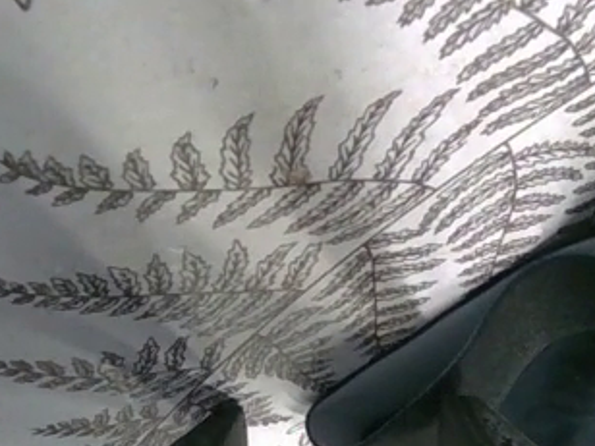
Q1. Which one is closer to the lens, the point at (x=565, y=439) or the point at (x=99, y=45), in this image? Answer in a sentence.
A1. Between the point at (x=565, y=439) and the point at (x=99, y=45), the one more in the foreground is the point at (x=99, y=45).

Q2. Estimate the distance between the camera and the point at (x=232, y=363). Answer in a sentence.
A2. The z-distance from the camera to the point at (x=232, y=363) is 5 inches.

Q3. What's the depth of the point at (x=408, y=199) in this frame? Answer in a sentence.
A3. The depth of the point at (x=408, y=199) is 5 inches.

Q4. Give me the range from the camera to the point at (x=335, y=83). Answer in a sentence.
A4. The estimated depth of the point at (x=335, y=83) from the camera is 4 inches.

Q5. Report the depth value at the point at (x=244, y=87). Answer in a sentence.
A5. In this image, the depth of the point at (x=244, y=87) is roughly 4 inches.

